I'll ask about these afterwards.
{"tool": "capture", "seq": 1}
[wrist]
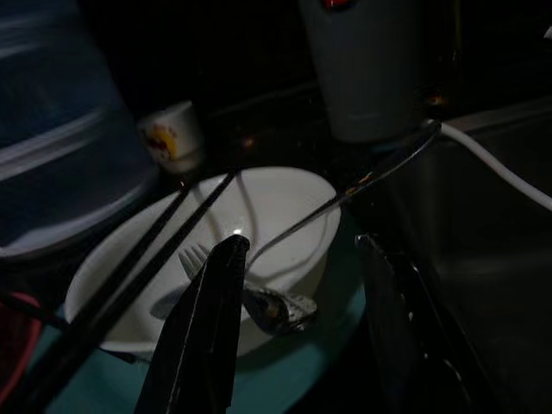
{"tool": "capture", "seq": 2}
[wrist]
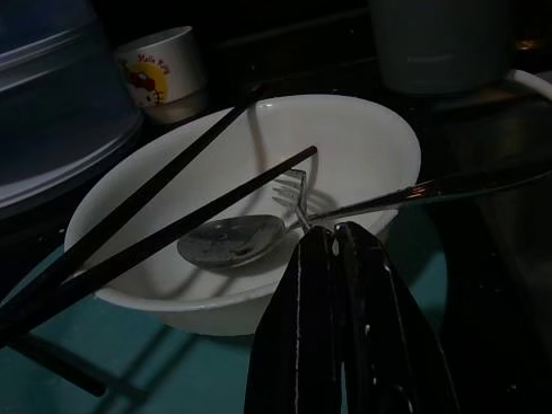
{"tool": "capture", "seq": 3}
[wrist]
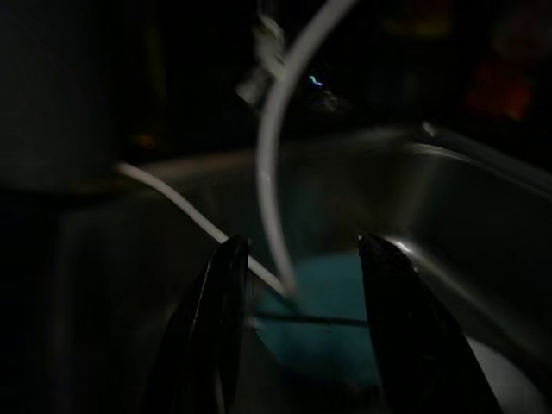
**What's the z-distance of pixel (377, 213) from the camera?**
504 millimetres

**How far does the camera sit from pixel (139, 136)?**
357 millimetres

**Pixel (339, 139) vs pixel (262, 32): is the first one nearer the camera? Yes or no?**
no

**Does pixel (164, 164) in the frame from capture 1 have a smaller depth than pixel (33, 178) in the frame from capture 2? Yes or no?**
no

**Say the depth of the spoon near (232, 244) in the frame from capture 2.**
203 millimetres

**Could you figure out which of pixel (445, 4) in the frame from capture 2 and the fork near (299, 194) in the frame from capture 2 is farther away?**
pixel (445, 4) in the frame from capture 2

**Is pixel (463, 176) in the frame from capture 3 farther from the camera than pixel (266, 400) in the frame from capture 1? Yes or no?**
yes

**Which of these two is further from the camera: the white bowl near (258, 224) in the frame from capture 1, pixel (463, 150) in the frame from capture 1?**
pixel (463, 150) in the frame from capture 1

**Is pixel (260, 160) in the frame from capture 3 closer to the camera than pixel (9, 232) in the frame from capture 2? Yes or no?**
yes

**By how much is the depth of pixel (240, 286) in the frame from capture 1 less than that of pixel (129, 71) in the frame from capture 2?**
345 millimetres

